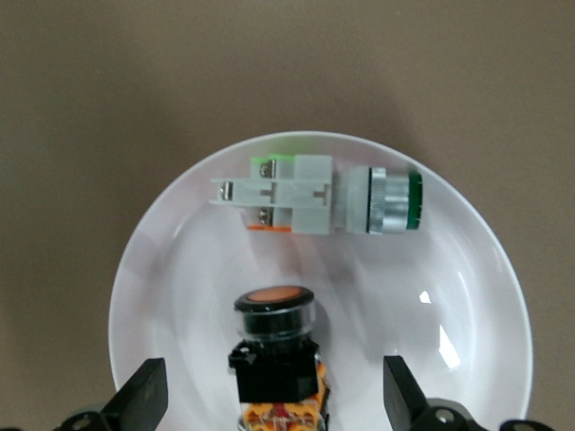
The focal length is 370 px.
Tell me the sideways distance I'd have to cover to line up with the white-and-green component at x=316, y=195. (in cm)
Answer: Best guess: 1.7 centimeters right.
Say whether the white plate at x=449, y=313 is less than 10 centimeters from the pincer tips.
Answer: Yes.
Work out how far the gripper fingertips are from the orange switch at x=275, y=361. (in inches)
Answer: That's about 0.7 inches.
